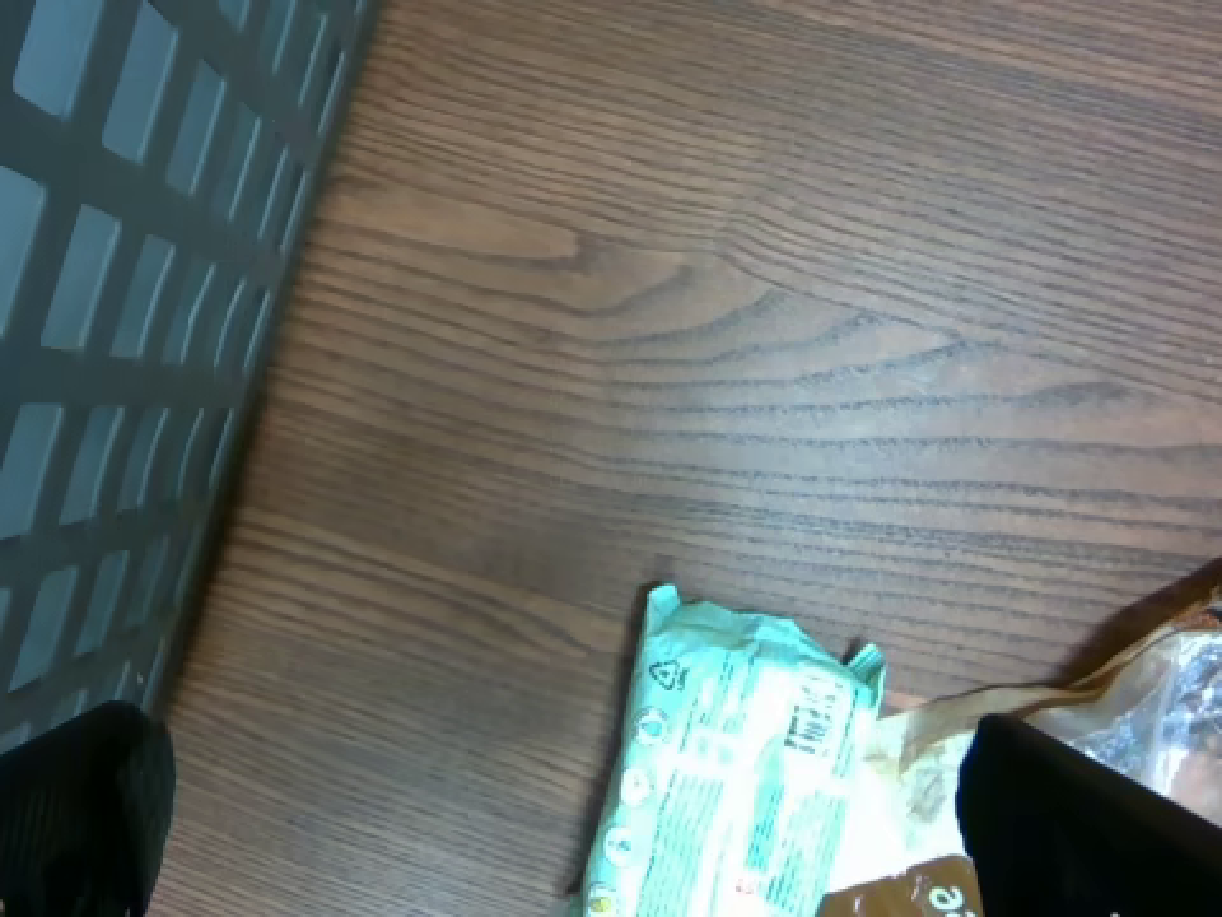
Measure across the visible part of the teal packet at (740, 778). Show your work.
Actual size ≈ 7.1 cm
Endpoints: (621, 749), (846, 804)
Apparent size = √((846 - 621)² + (804 - 749)²) = 232 px
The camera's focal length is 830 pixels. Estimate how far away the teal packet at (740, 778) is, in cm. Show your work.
Depth = focal length · actual size / apparent size = 830 · 7.1 / 232 = 25.4 cm
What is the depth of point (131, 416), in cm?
19.2
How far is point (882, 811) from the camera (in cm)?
26.1
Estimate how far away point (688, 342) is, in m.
0.279
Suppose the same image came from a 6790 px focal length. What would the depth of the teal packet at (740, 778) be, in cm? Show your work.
Depth = focal length · actual size / apparent size = 6790 · 7.1 / 232 = 207.8 cm
